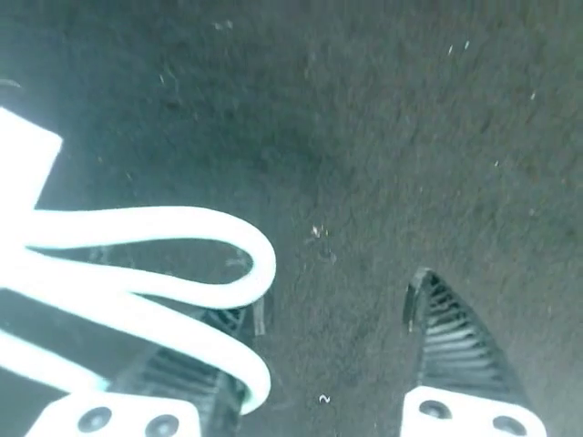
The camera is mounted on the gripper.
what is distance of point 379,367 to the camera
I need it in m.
0.191 m
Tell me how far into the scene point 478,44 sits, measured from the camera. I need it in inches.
6.9 in
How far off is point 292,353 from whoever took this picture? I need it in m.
0.193 m
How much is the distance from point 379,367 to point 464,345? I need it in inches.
4.2 in
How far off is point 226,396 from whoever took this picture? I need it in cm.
8.6 cm
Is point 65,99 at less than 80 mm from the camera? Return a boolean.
false
